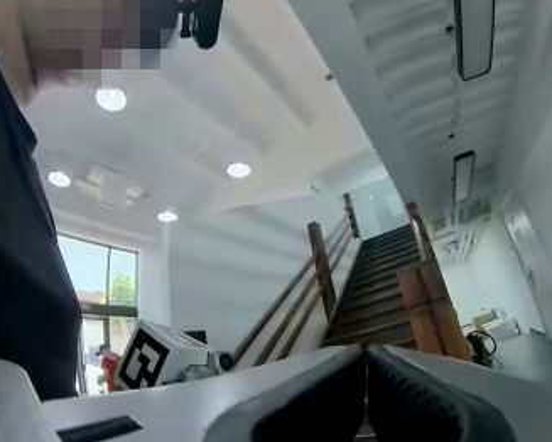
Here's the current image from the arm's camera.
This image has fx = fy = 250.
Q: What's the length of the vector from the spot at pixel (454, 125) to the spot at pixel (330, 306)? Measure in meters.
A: The distance is about 2.471 m.
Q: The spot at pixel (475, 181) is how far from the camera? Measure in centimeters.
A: 272.5 cm.
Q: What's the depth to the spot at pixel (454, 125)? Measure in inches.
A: 73.1 in from the camera.
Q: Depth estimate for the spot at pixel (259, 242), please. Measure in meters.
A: Estimated at 2.644 m.
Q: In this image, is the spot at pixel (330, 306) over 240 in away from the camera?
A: no
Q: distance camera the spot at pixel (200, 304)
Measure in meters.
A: That's 1.789 m.
